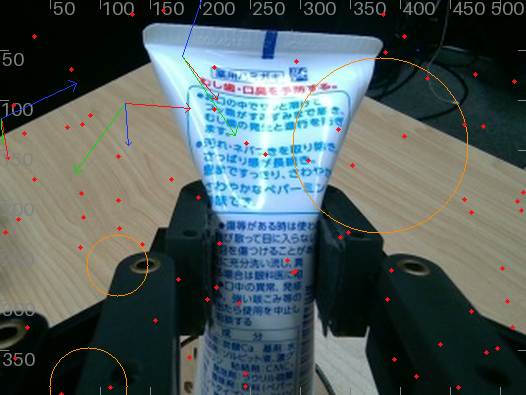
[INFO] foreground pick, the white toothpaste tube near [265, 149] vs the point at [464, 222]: The white toothpaste tube near [265, 149]
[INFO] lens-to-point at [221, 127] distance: 0.088 m
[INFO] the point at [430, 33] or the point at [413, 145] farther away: The point at [430, 33]
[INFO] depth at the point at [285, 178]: 0.088 m
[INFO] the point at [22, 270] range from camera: 0.275 m
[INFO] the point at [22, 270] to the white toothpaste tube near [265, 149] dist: 0.282 m
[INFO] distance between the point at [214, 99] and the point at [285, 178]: 0.026 m
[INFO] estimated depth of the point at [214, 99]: 0.088 m
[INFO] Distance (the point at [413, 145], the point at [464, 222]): 0.094 m
